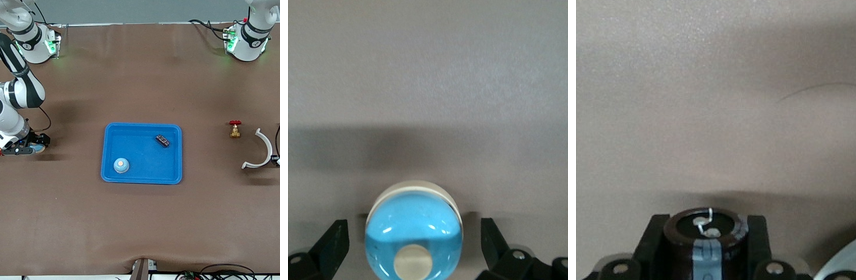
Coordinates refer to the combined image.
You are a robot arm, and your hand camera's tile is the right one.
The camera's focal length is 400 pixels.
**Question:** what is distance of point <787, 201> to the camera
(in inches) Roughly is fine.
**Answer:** 7in

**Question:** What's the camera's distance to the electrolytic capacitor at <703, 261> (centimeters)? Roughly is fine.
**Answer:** 13cm

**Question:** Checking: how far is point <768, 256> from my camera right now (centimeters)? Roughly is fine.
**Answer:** 13cm

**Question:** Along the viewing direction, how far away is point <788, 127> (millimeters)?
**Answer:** 168mm

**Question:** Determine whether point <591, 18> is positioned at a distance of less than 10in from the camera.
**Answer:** yes

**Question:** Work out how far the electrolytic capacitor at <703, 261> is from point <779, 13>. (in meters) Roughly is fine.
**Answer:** 0.10m

